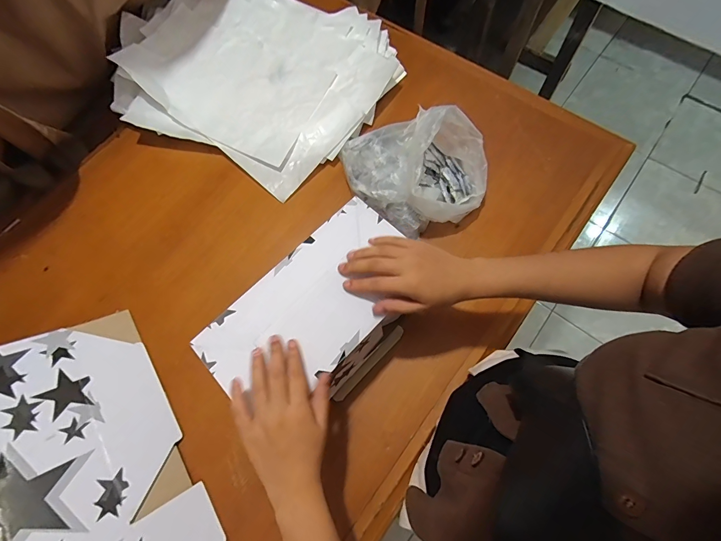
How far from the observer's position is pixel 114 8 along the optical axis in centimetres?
59.3

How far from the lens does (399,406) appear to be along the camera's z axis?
1.645 feet

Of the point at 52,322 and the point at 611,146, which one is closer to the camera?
the point at 52,322

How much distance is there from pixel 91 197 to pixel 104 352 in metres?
0.286

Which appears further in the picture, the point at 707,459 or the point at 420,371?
the point at 420,371

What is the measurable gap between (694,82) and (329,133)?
5.671 ft

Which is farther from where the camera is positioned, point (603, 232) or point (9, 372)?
point (603, 232)

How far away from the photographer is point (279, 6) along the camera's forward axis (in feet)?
2.352

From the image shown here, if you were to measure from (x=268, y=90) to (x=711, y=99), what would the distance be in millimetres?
1801

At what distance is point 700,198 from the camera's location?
1.328 meters

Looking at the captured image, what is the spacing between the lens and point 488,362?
1.565 feet

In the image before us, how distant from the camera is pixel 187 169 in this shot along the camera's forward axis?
0.637 m

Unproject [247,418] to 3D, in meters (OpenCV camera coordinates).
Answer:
(-0.112, 0.148, 0.361)

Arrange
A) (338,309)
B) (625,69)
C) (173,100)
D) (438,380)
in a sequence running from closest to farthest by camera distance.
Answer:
(338,309), (438,380), (173,100), (625,69)

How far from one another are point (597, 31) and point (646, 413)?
188.2 centimetres

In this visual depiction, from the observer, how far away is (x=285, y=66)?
0.679m

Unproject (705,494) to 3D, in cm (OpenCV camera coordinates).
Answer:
(15.3, 9.9, 15.9)

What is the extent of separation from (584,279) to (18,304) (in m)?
0.791

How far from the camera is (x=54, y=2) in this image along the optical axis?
0.522 m

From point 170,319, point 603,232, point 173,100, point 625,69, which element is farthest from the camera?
point 625,69

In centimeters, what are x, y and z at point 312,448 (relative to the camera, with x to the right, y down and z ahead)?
(-4.7, 17.6, 35.8)

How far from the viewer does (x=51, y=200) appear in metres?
0.634

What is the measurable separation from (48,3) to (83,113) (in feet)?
0.657
